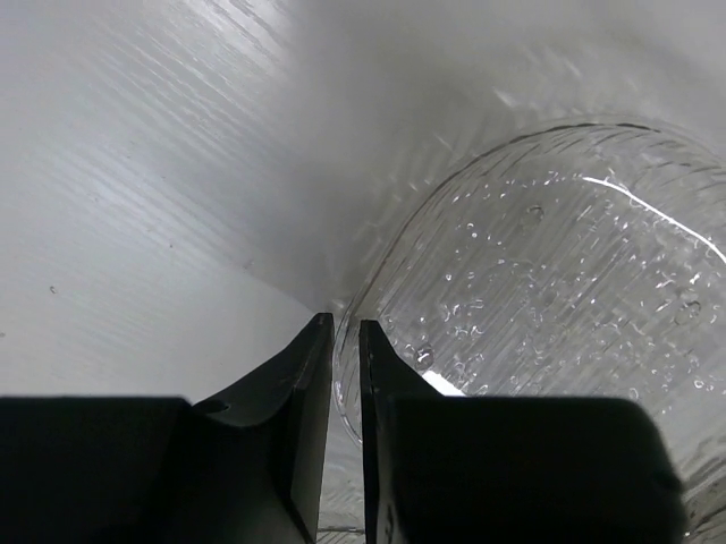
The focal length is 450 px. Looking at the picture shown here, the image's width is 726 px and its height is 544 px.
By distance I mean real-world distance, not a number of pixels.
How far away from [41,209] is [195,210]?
4.5 centimetres

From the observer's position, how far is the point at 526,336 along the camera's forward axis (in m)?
0.160

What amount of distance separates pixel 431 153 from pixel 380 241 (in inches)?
1.23

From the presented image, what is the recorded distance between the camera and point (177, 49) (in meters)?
0.113

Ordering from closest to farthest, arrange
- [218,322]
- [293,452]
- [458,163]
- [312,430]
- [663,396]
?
[293,452], [312,430], [458,163], [218,322], [663,396]

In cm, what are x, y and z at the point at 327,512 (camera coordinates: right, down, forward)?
(-1.7, 11.0, 20.6)

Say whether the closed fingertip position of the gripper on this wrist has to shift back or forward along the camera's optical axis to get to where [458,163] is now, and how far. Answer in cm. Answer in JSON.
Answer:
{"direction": "back", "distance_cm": 1.9}

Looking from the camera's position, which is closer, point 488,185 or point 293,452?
point 293,452

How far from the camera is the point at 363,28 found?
0.113m

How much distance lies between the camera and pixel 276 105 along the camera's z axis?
0.121 m

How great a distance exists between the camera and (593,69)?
120 millimetres

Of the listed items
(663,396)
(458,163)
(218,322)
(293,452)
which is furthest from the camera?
(663,396)

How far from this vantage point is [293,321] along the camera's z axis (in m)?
0.155

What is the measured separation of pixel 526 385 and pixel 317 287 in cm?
8.9

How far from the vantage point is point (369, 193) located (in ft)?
0.439

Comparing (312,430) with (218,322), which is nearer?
(312,430)

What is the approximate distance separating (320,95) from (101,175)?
0.067 m

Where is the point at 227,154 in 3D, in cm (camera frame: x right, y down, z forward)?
(-3.8, -3.4, 12.6)

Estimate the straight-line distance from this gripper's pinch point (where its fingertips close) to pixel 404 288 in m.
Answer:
0.024

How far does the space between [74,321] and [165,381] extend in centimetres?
3.7

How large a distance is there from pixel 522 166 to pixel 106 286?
0.136 meters

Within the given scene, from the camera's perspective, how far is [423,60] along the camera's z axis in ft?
0.384

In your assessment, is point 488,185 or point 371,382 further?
point 488,185

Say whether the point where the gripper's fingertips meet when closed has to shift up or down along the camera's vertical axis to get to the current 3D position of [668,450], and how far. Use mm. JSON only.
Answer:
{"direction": "down", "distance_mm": 62}

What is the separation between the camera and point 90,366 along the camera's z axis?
160 millimetres

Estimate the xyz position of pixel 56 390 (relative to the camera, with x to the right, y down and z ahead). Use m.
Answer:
(-0.114, 0.043, 0.164)

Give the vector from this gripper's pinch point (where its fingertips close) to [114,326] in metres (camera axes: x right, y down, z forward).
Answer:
(-0.080, 0.001, 0.003)
